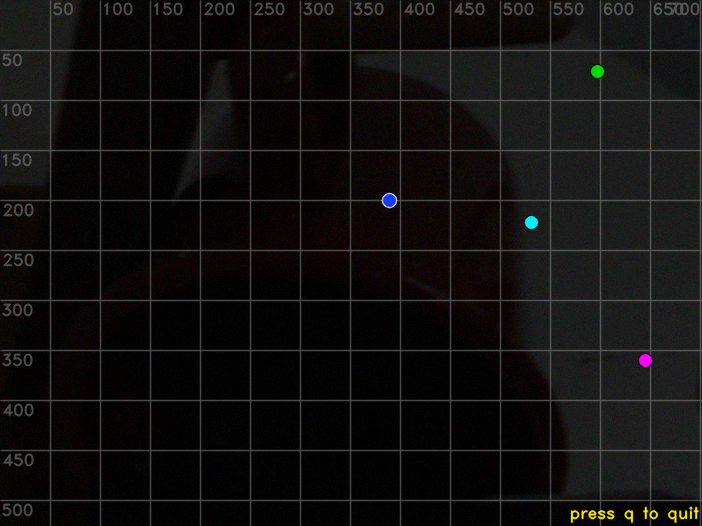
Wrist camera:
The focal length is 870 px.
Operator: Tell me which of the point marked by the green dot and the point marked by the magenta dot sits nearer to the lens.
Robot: The point marked by the magenta dot
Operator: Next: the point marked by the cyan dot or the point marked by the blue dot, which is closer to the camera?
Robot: The point marked by the blue dot
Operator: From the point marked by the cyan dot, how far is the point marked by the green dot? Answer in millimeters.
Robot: Around 176 millimetres
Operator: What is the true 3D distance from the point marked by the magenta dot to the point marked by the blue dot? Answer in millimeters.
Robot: Around 242 millimetres
